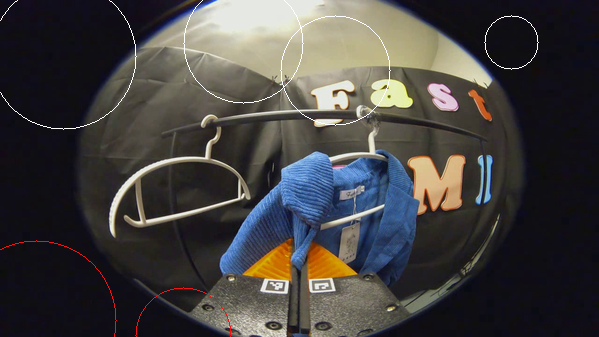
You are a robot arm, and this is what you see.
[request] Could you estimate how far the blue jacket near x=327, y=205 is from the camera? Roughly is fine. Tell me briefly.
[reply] Estimated at 12 cm.
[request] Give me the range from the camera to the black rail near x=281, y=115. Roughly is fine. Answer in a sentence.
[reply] That's 20 cm.
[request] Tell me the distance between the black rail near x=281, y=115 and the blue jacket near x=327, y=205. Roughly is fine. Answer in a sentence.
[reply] They're about 16 cm apart.
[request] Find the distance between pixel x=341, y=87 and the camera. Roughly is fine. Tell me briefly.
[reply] Depth: 69 cm.
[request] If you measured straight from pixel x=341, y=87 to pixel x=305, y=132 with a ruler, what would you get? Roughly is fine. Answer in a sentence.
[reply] It comes to 38 cm.
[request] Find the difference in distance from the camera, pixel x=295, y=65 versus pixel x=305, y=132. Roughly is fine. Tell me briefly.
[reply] Approximately 70 cm.
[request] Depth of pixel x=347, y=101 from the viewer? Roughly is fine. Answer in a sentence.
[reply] Its depth is about 67 cm.
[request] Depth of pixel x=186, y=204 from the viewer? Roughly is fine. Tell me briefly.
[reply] Around 43 cm.
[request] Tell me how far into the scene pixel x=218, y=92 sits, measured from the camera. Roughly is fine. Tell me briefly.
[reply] Looks like 54 cm.
